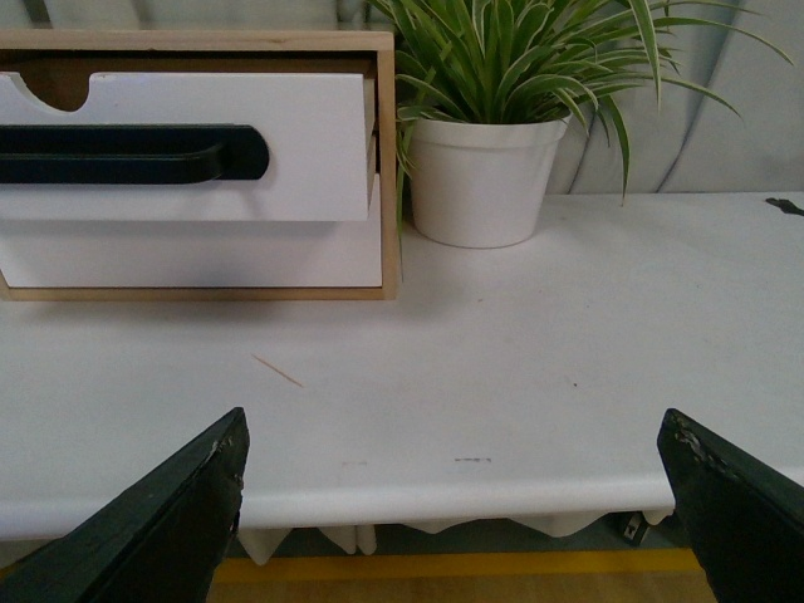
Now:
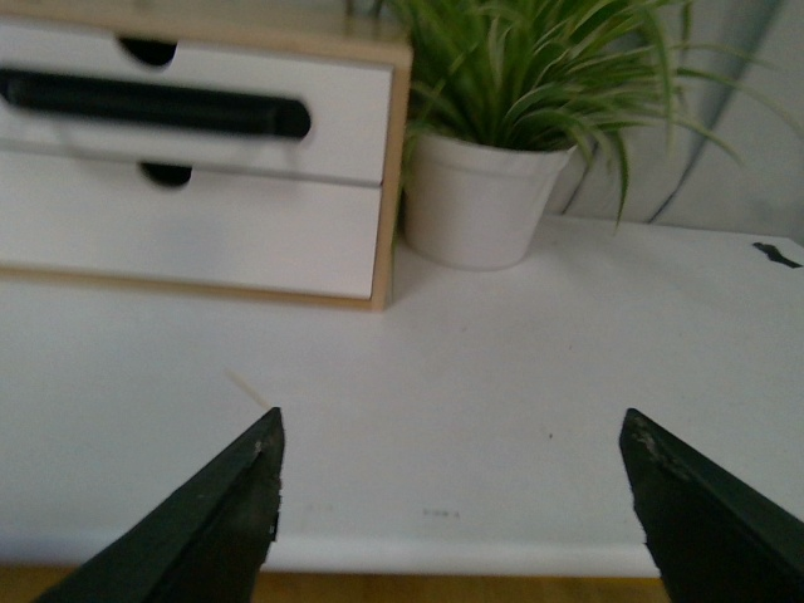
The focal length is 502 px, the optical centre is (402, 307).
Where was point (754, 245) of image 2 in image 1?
[767, 201]
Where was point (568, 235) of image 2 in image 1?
[576, 210]
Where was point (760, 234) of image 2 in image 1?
[772, 190]
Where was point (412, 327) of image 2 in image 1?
[429, 302]
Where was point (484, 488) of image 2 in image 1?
[513, 435]
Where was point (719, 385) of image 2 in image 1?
[742, 326]
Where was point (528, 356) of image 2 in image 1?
[546, 317]
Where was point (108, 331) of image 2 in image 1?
[140, 331]
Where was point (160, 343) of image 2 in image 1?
[189, 338]
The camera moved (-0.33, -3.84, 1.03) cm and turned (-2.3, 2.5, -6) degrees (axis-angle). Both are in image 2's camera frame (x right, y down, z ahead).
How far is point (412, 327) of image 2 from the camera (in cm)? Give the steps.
Same point in image 1: (429, 302)
Lens distortion: small
With the camera's turn undone = (429, 302) rotated by (2.3, -2.5, 6) degrees = (409, 284)
Parallax in y = 284 − 327 = -43 px
Pixels from centre = 284 − 307 = -23 px
Depth = (focal length × move down − pixels from centre × move ahead) / parallax = (502 × (-3.84) − (-23) × 1.03) / (-43) = (-1927.68 − (-23.69)) / (-43) = -1903.99 / (-43) = 44.3 cm
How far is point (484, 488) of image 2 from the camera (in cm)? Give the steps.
Same point in image 1: (513, 435)
Lens distortion: small
With the camera's turn undone = (513, 435) rotated by (2.3, -2.5, 6) degrees = (477, 422)
Parallax in y = 422 − 488 = -66 px
Pixels from centre = 422 − 307 = 115 px
Depth = (focal length × move down − pixels from centre × move ahead) / parallax = (502 × (-3.84) − 115 × 1.03) / (-66) = (-1927.68 − 118.45) / (-66) = -2046.13 / (-66) = 31.0 cm
